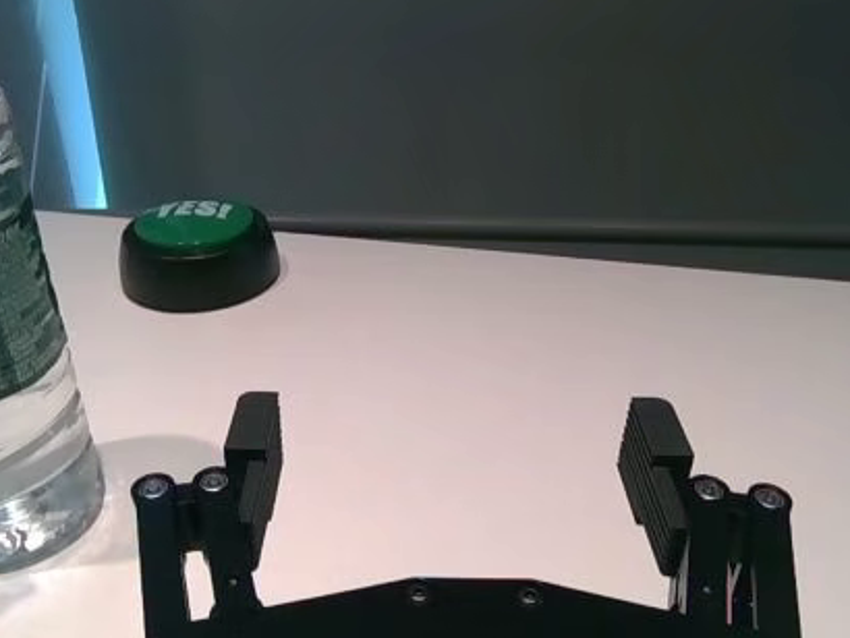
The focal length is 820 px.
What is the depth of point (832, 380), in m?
0.373
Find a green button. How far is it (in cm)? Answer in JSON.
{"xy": [193, 226], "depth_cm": 43.1}
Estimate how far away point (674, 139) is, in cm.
98.3
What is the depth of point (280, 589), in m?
0.269
